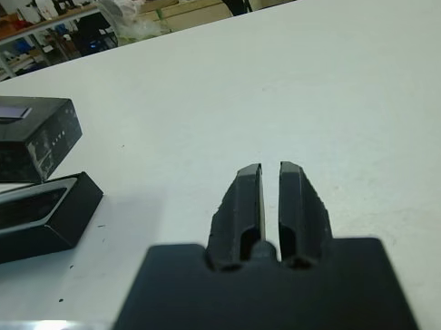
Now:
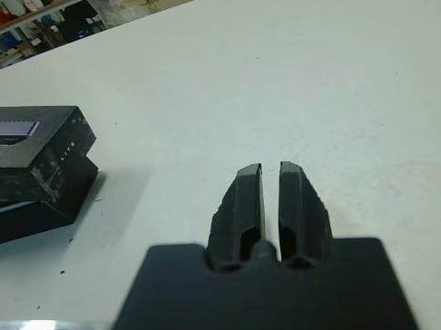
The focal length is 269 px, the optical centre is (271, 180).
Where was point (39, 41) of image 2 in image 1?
[51, 48]
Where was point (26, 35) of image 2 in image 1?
[39, 42]
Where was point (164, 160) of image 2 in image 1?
[168, 189]
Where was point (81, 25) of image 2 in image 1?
[93, 36]
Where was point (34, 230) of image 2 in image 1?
[35, 253]
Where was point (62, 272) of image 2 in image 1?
[60, 300]
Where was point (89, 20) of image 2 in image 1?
[102, 31]
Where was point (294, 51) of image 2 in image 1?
[299, 84]
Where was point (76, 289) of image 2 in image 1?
[73, 319]
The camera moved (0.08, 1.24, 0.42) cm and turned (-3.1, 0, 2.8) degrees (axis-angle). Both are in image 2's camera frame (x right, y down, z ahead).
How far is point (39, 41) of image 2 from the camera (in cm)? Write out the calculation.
Same point in image 1: (51, 48)
Lens distortion: too large to triangulate
Depth ~ 381.7 cm
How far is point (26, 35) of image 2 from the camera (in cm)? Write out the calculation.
Same point in image 1: (39, 42)
Lens distortion: too large to triangulate
Depth ~ 379.8 cm
